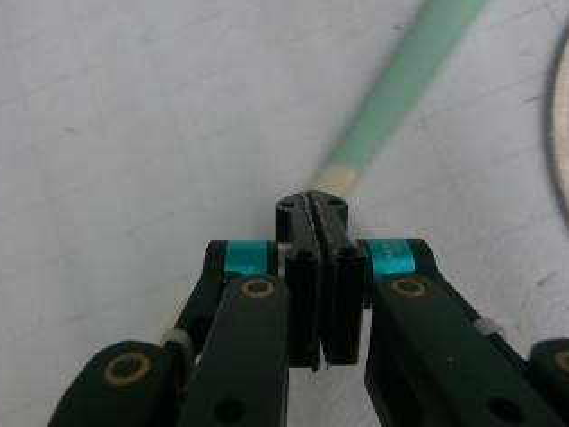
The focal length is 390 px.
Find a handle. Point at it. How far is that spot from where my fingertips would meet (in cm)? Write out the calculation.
Where the fingertips would meet: pixel (298, 233), depth ≈ 11.2 cm
Handle: pixel (402, 92), depth ≈ 11.8 cm
Ahead = object depth - fingertip depth = 11.8 - 11.2 = 0.6 cm
Right of the fingertips ≈ 3.2 cm
Down from the fingertips ≈ -4.2 cm
Distance = √(ahead² + right² + down²) = √(0.6² + 3.2² + (-4.2)²) = 5.3 cm
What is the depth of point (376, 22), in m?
0.123
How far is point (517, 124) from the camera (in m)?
0.113
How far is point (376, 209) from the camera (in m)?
0.114
